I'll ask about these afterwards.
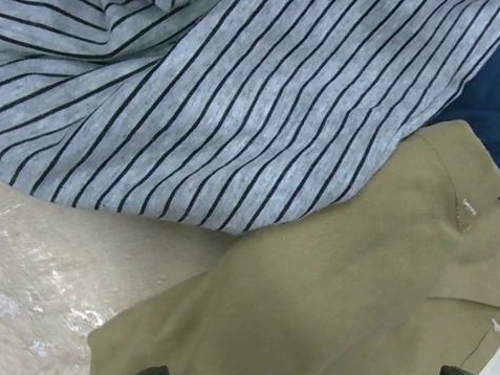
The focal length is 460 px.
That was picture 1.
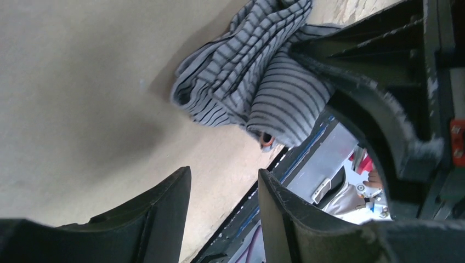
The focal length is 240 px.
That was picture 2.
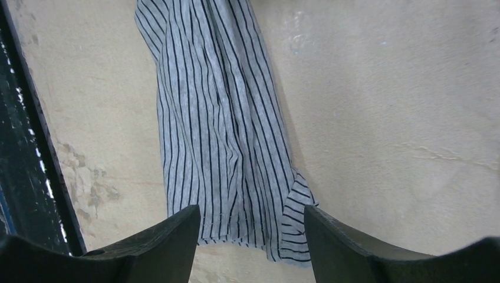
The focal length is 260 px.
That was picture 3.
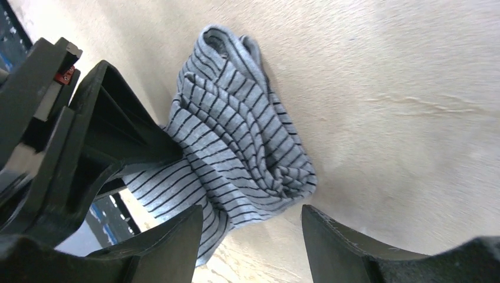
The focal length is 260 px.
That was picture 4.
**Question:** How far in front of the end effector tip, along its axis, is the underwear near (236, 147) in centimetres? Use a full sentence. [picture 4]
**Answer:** The approach depth from the fingertips to the underwear near (236, 147) is about 2.5 centimeters.

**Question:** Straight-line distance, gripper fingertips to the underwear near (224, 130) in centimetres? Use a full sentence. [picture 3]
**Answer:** Distance from the claw tips to the underwear near (224, 130) is estimated at 5.9 centimeters.

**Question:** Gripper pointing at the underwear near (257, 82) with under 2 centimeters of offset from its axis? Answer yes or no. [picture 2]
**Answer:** no

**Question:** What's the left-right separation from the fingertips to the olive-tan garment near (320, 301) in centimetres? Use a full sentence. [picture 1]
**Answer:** To line the gripper up with the olive-tan garment near (320, 301), it needs to move 0.6 centimeters to the right.

